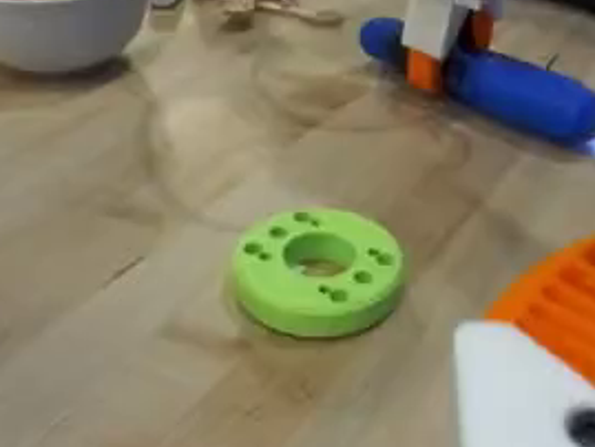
Q1. Is the surface at (x=246, y=240) more remote from the camera than the surface at (x=447, y=98)? Yes or no?
A1. No

Q2. How much further from the lens than the surface at (x=425, y=441) is the surface at (x=425, y=142)? Report lengths in cm. No need to be exact. Leave out the unit.
A2. 21

Q3. How far is the surface at (x=246, y=240) from the surface at (x=549, y=100)? Report lengths in cm. No need to be exact. Leave out the unit.
A3. 25

Q4. Of the surface at (x=131, y=432) and the surface at (x=549, y=100), which is a longer way from the camera?
A4. surface at (x=549, y=100)

Q5. Let me know the depth of the surface at (x=12, y=49). Report lengths in cm. No need to be exact. Leave out the unit.
A5. 60

